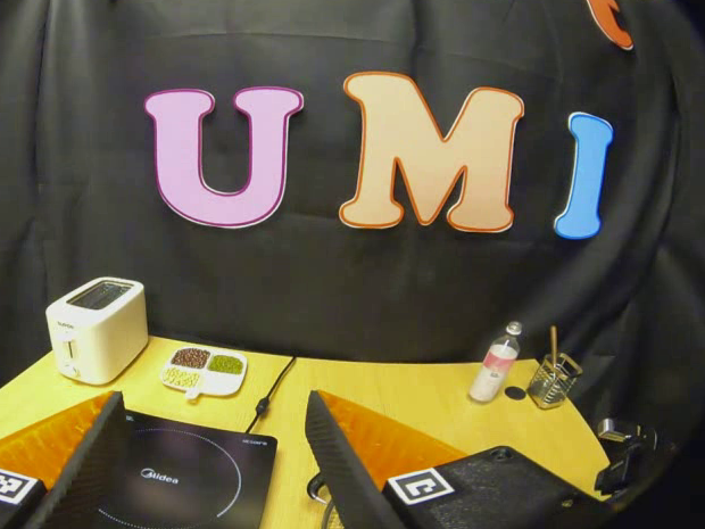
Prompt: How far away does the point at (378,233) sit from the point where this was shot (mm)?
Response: about 655 mm

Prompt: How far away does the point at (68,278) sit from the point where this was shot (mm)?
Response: about 620 mm

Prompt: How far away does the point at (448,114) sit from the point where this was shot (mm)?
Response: about 589 mm

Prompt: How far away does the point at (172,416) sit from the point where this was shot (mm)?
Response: about 489 mm

